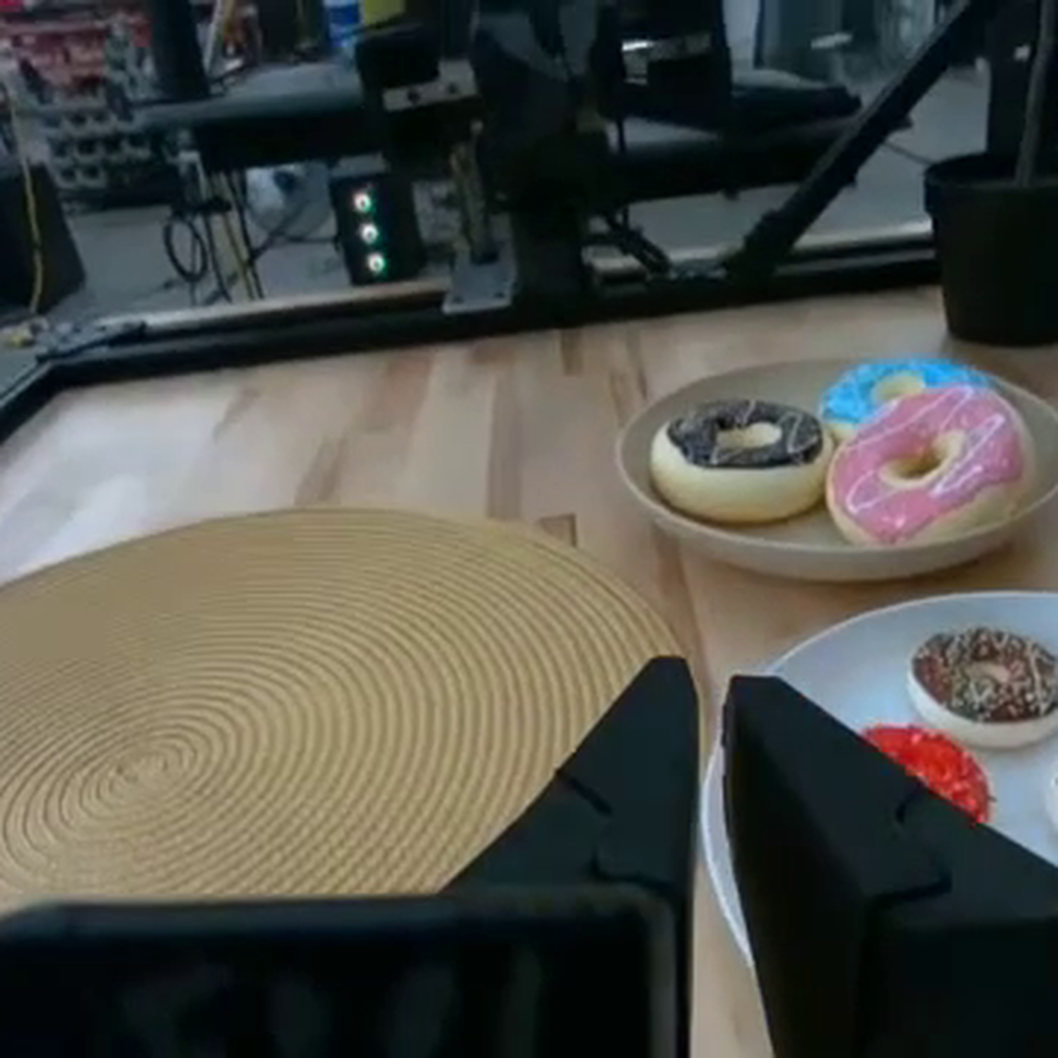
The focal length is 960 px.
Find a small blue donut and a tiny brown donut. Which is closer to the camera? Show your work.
Small blue donut: pixel (847, 415), depth ~ 43.7 cm
Tiny brown donut: pixel (985, 674), depth ~ 30.1 cm
Comparison: 30.1 < 43.7
Closer: tiny brown donut
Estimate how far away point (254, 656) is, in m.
0.369
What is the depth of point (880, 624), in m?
0.324
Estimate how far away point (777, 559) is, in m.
0.358
